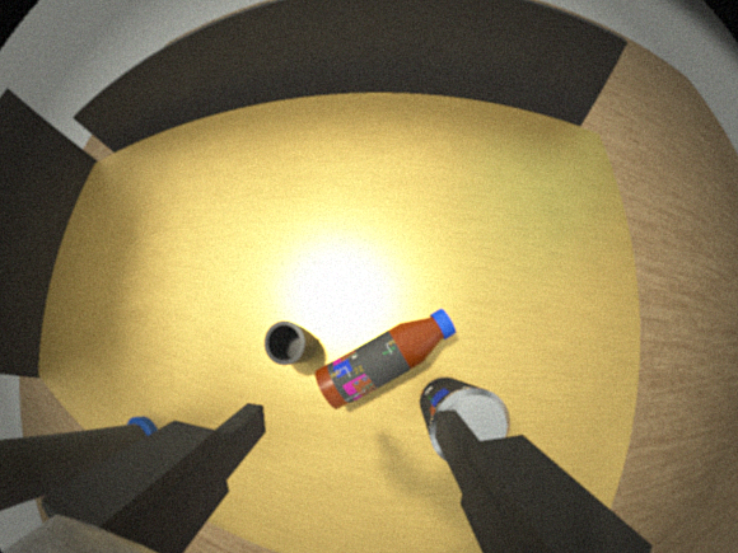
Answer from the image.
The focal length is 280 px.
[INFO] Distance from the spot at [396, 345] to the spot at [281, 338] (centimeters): 13
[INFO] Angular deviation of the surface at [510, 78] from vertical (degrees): 0
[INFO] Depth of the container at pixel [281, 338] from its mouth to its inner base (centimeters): 4
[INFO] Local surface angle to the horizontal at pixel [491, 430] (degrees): 0
